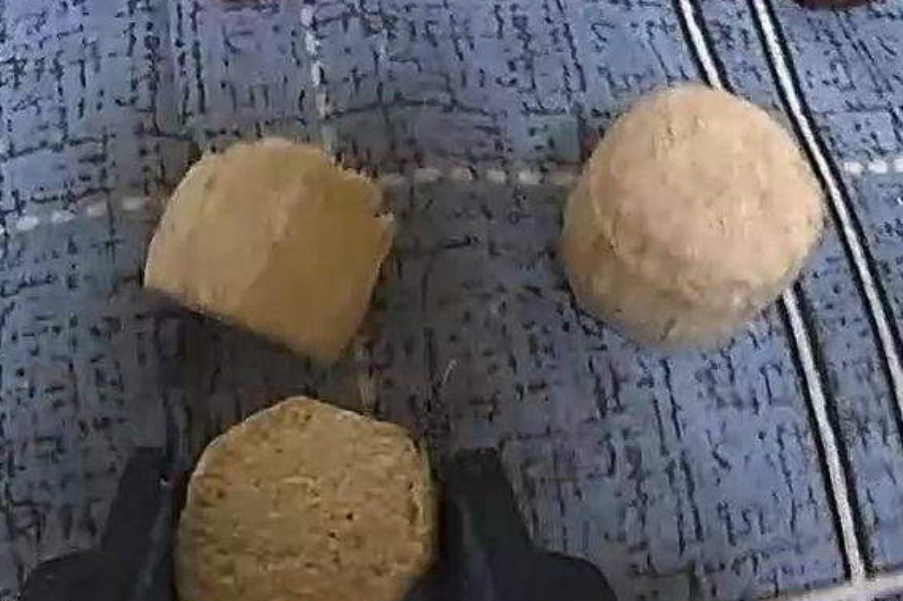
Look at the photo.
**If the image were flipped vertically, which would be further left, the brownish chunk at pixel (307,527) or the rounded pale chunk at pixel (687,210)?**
The brownish chunk

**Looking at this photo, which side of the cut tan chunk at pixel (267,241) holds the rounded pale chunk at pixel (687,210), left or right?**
Right

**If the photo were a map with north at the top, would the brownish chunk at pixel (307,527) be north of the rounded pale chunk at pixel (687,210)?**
No

